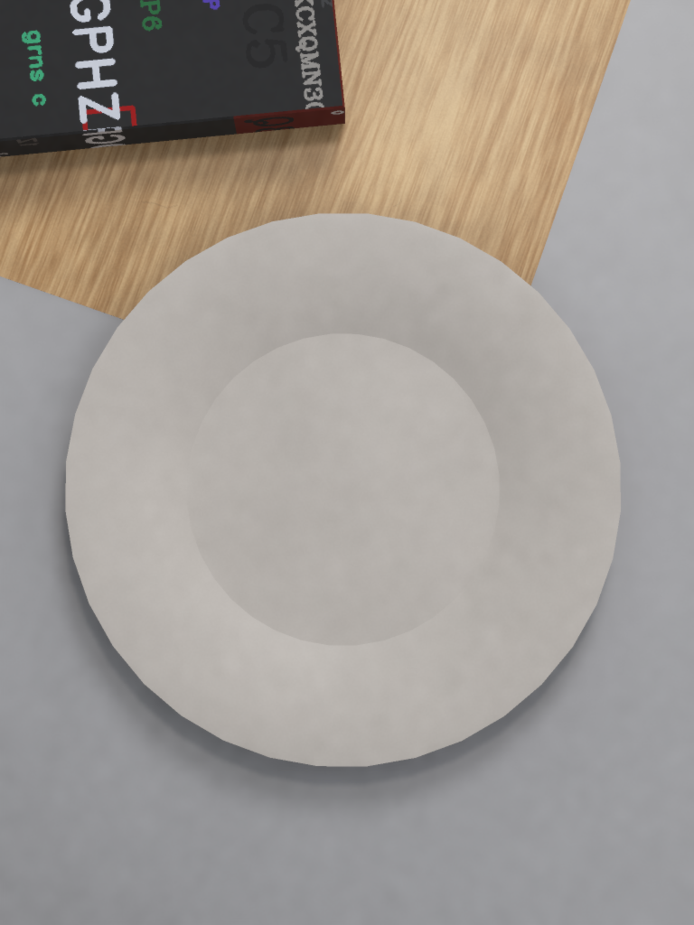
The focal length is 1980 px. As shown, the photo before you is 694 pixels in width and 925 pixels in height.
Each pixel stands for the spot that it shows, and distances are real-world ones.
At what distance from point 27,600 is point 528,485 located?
194 mm

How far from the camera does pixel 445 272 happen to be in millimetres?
748

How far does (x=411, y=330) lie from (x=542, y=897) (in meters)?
0.219

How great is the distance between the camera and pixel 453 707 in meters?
0.732

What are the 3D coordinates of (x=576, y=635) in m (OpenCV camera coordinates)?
(0.085, 0.064, 0.733)

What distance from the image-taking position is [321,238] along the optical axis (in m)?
0.748

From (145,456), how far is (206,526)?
3.5 centimetres

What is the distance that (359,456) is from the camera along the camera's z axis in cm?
75.0

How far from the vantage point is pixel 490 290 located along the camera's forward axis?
0.747 m

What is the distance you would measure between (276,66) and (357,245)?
0.242 ft

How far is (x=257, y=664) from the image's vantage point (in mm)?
737

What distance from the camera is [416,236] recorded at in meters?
0.748

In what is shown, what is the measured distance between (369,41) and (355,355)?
0.125 m

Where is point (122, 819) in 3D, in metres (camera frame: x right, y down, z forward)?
(-0.084, 0.134, 0.741)

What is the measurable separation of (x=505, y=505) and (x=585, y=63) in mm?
176

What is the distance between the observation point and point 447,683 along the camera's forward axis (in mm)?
734

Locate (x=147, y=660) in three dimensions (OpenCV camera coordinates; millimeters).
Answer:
(-74, 74, 732)

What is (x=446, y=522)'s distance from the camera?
74.7 cm
